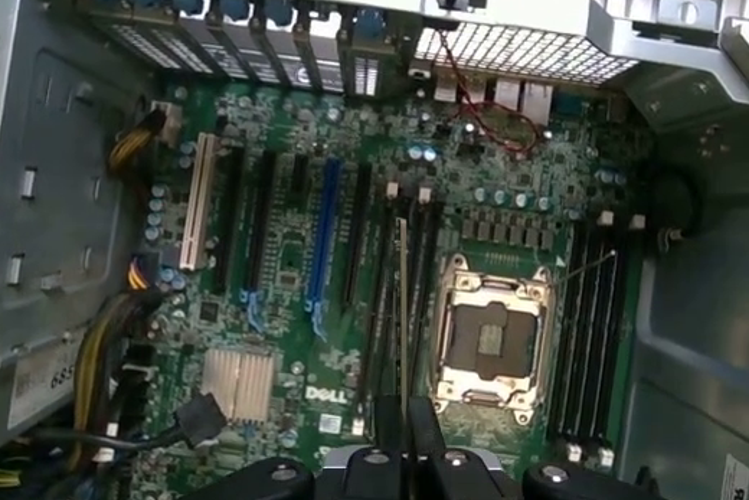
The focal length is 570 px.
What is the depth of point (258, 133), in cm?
37.1
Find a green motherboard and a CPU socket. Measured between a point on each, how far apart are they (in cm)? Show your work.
Green motherboard: pixel (271, 324), depth ~ 36.7 cm
CPU socket: pixel (493, 327), depth ~ 36.6 cm
Offset in the image plane ~ 14.4 cm
Depth offset = 36.7 - 36.6 = 0.1 cm
Straight-line distance = sqrt(offset in the image plane**2 + depth offset**2) = sqrt(14.4**2 + 0.1**2) = 14.4 cm
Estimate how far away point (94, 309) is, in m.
0.329
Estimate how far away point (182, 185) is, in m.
0.368
